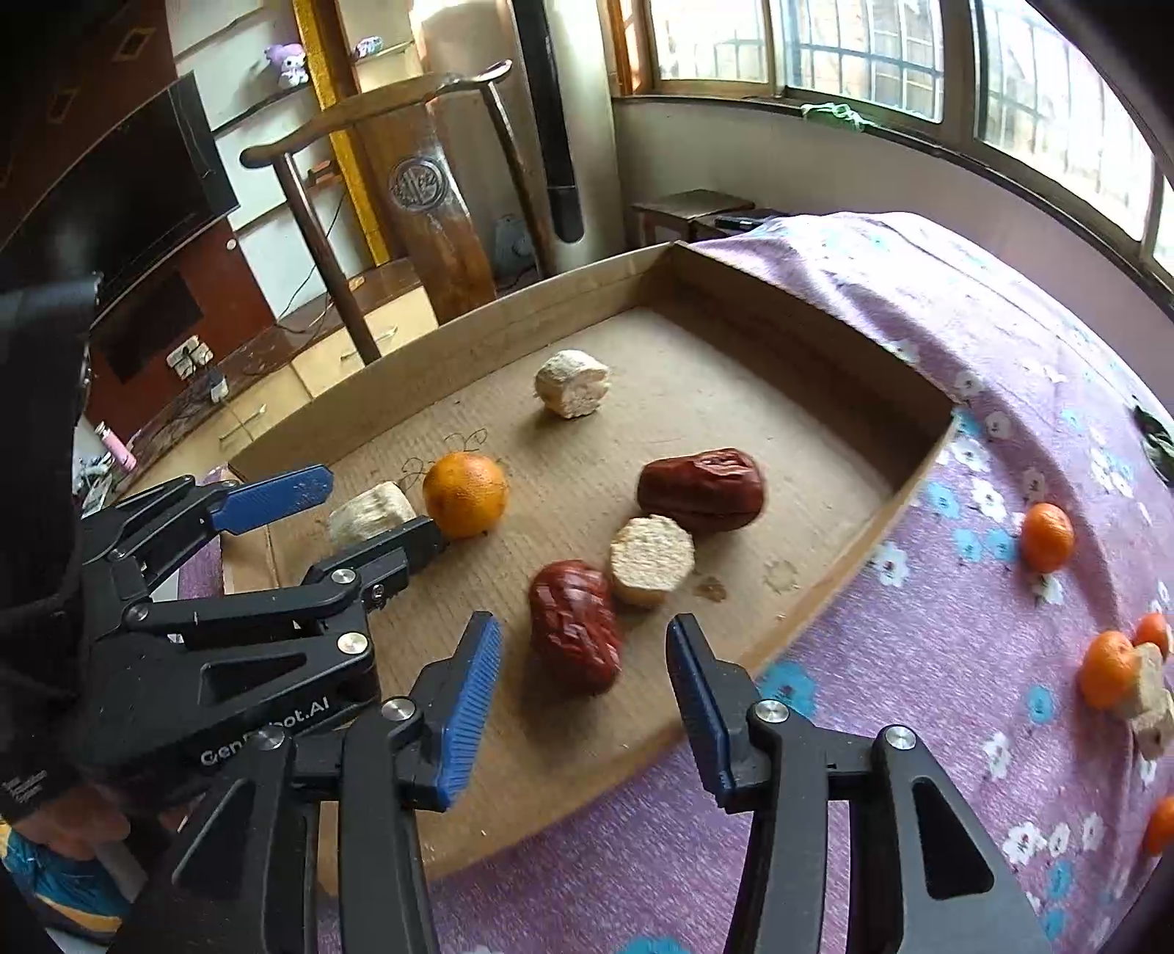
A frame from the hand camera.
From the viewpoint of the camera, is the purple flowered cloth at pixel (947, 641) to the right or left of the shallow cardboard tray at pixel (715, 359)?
Right.

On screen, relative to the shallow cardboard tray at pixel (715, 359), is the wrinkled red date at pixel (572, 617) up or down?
Down.

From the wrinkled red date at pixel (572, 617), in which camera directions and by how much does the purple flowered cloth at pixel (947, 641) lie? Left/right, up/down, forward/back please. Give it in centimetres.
Right by 15.0 centimeters, down by 2.0 centimeters and back by 0.4 centimeters.

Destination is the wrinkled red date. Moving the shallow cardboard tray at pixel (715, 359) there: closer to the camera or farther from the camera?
Closer.

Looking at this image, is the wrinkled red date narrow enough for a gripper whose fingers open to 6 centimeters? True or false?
True.

